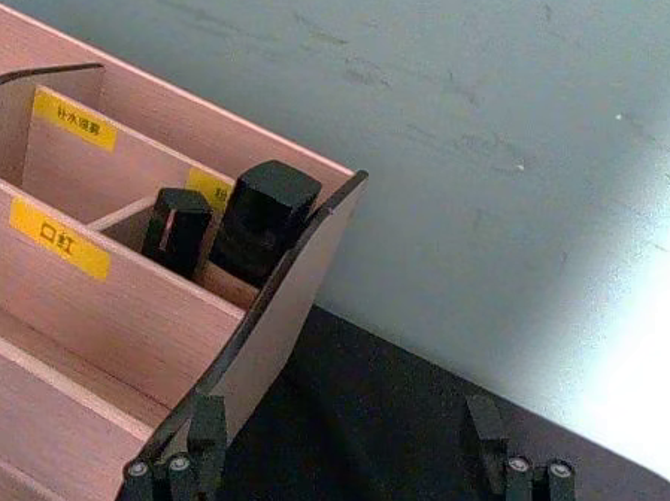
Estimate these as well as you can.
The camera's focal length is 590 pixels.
Looking at this photo, would you say the surface at (439,454) is nearer to the camera than the surface at (152,388)?
a: No
b: Yes
a
What distance separates the surface at (418,58) from the surface at (63,72)?
a: 208 mm
b: 567 mm
c: 343 mm
d: 937 mm
a
Estimate the distance from the camera to the surface at (63,72).
a: 163 mm
b: 89 mm
c: 49 mm
d: 297 mm
d
Please tell me the depth of the surface at (418,58) as seen from the camera.
a: 366 mm
b: 91 mm
c: 183 mm
d: 733 mm
a
What distance separates the surface at (448,54) from the camera?
a: 360 mm
b: 184 mm
a
From this vantage point, how far off is the surface at (633,319)?
a: 250 mm
b: 393 mm
b
Work out how far the surface at (42,239) is from the surface at (152,388).
a: 152 mm
b: 77 mm
c: 297 mm
d: 581 mm
b
If I'm looking through this camera, how far away is the surface at (42,239)?
a: 238 mm
b: 688 mm
c: 405 mm
d: 1170 mm
a
